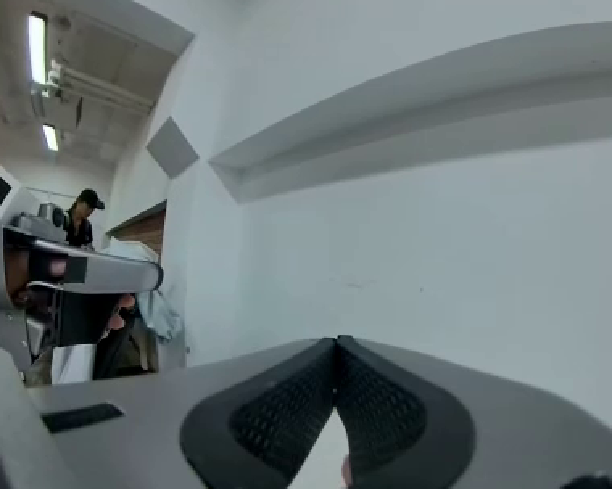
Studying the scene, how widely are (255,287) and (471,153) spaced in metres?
0.797

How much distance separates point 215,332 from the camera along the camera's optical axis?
94.2 cm

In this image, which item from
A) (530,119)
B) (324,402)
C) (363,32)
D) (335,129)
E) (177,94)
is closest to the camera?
(324,402)

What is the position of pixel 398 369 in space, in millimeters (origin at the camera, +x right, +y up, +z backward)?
(32, -46, -79)

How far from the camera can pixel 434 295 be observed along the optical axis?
480 mm

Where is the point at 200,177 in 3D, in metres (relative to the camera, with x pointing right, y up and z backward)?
(-0.414, 0.251, -0.904)

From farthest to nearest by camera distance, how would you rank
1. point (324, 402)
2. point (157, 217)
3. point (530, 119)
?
point (157, 217), point (530, 119), point (324, 402)

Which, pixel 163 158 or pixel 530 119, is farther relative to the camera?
pixel 163 158

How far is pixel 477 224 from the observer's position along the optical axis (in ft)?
1.389

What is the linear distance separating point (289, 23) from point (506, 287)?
1.040m

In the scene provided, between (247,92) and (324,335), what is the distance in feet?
2.780

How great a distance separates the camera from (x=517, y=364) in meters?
0.349

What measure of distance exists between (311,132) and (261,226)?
38.4cm

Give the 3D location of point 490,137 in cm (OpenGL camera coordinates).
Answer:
(39.3, 22.7, -40.1)

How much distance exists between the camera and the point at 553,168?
1.033 ft

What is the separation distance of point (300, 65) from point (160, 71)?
2.648 meters

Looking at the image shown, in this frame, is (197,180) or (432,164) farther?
(197,180)

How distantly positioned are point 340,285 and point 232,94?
83.0 cm

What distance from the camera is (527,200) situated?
354 millimetres

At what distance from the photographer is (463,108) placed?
1.438ft

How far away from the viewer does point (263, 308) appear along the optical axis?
85.9cm

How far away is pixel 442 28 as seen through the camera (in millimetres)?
323

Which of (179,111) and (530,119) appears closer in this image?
(530,119)
